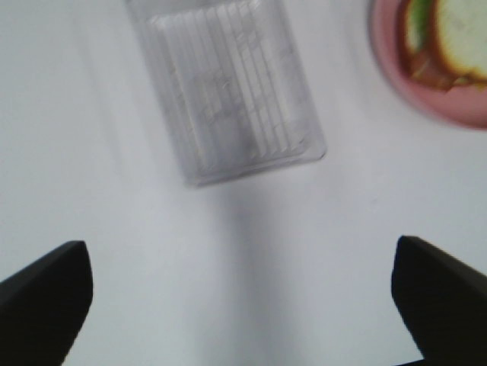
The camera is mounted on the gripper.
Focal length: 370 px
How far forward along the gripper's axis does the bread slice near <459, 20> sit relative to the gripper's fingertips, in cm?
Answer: In the pointing direction, the distance still to close between the jaws and the bread slice near <459, 20> is 29.6 cm.
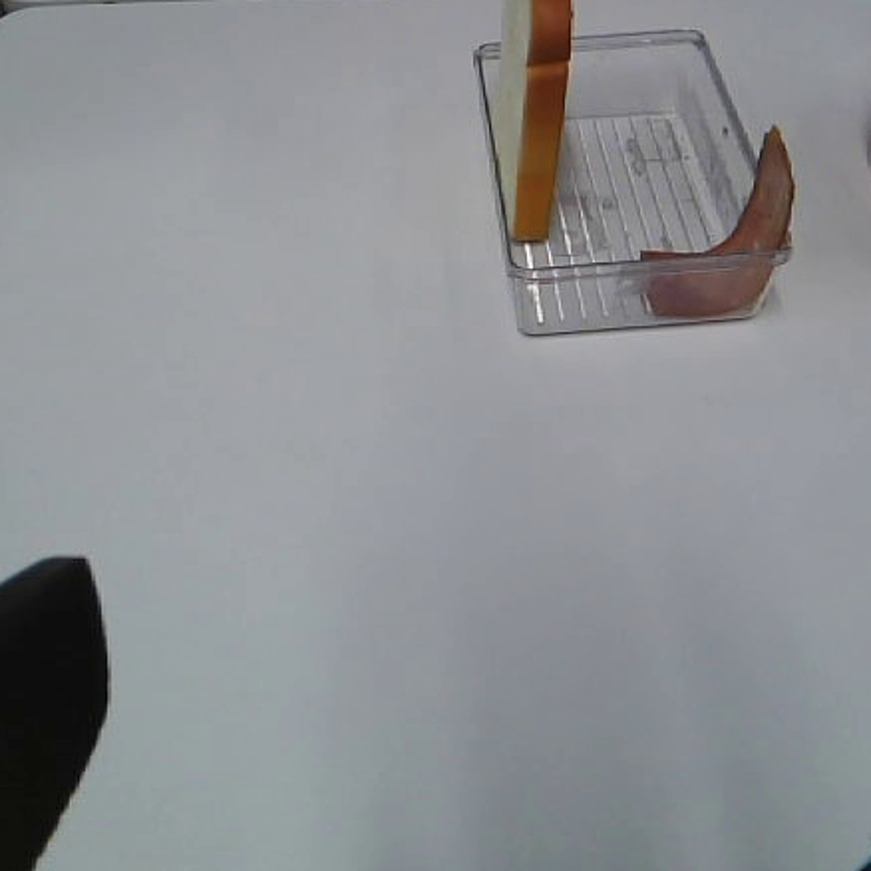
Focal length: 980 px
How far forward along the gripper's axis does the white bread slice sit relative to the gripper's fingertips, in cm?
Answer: In the pointing direction, the distance still to close between the jaws and the white bread slice is 38.0 cm.
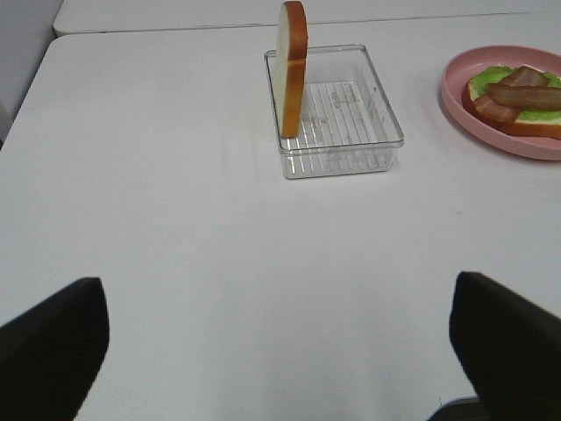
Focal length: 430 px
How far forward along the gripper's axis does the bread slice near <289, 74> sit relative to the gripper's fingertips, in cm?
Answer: In the pointing direction, the distance still to close between the jaws and the bread slice near <289, 74> is 37.4 cm.
